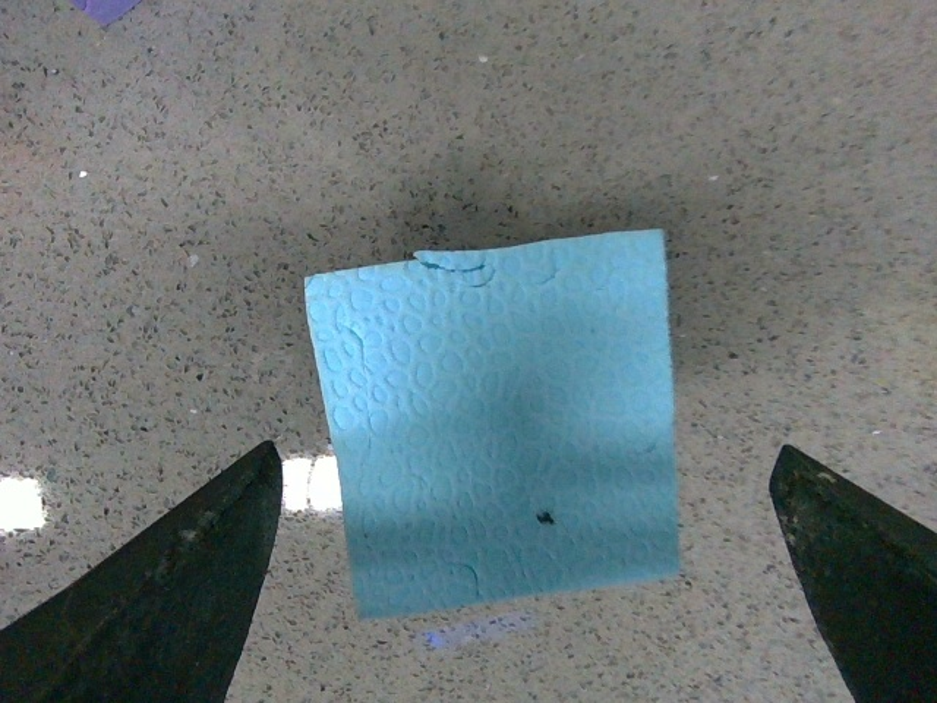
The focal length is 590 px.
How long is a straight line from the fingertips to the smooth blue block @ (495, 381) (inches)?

0.6 in, roughly.

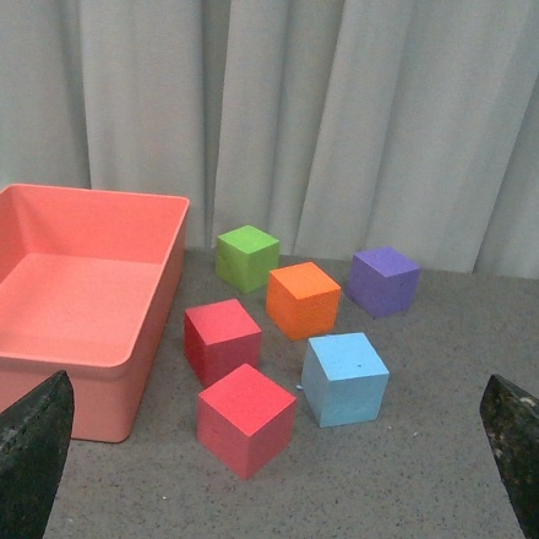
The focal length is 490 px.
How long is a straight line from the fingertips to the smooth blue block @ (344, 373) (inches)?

13.6 in, roughly.

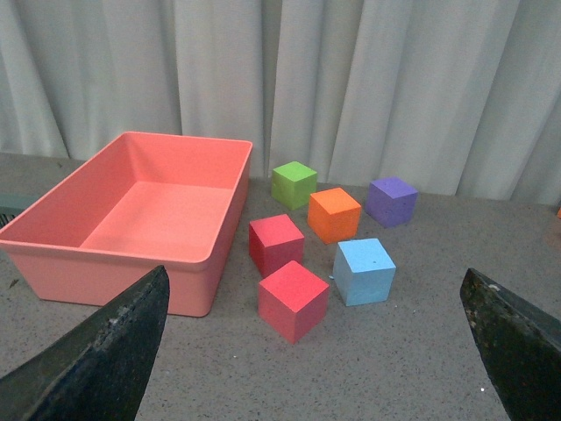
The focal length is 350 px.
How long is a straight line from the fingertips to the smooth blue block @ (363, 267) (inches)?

13.6 in, roughly.

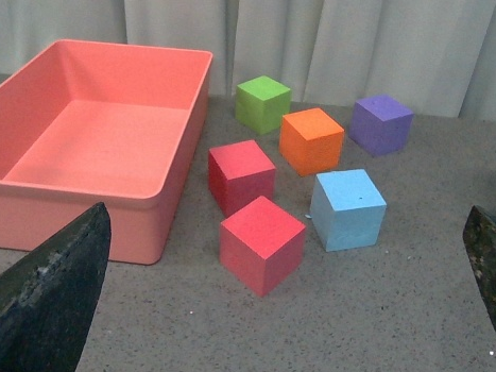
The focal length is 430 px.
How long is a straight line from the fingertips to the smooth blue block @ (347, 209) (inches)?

13.4 in, roughly.

